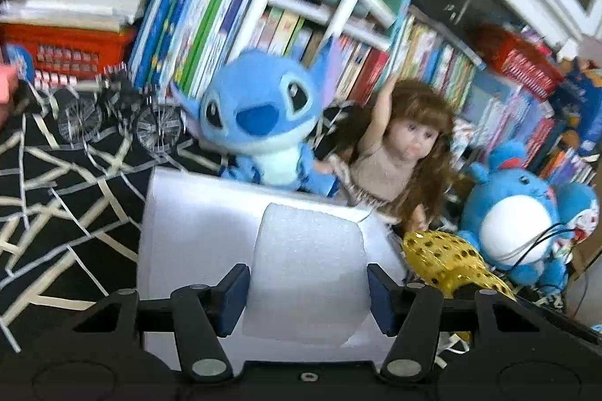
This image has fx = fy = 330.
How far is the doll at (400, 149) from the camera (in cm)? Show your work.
True size ≈ 18.8 cm
Opposite edges: (341, 121), (450, 173)
Size in pixels = √((450 − 341)² + (173 − 121)²) = 121 px
Distance = focal length × true size ÷ size in pixels = 330 × 18.8 ÷ 121 = 51.3 cm
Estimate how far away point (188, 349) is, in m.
0.06
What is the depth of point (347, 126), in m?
0.51
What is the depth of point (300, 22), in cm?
44.7
